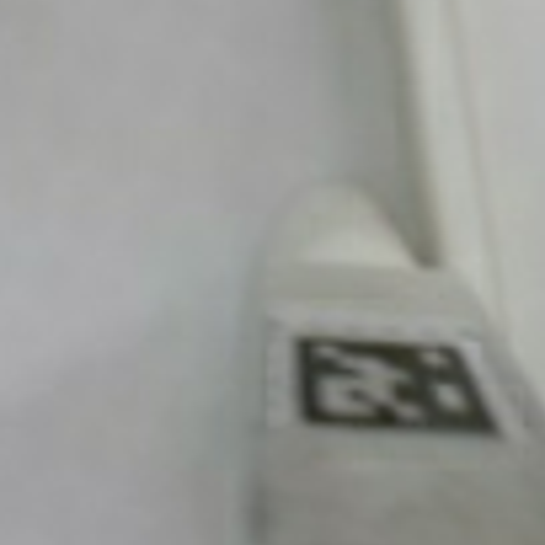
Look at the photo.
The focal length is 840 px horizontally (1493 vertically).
Report the depth value at the spot at pixel (34, 61). (Unit: centimetres) Format: JSON Answer: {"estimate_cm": 15.1}
Quick one: depth of the spot at pixel (189, 349) in centimetres? Format: JSON Answer: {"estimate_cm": 15.9}
what is distance of the spot at pixel (510, 77) to the camera
(Unit: centimetres) Format: JSON Answer: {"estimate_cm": 12.6}
Compute the depth of the spot at pixel (456, 478) in camera coordinates. (Unit: centimetres) Format: JSON Answer: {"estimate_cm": 7.0}
Given 3 cm, is the spot at pixel (387, 520) nearer the camera than that? Format: JSON Answer: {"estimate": false}
Find the distance between the spot at pixel (349, 344) and the camera. (Unit: centimetres) Format: JSON Answer: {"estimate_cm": 9.2}
What's the as-the-crow-flies distance from the spot at pixel (456, 478) to the spot at pixel (510, 77) in centimetres? Format: JSON Answer: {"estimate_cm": 6.5}
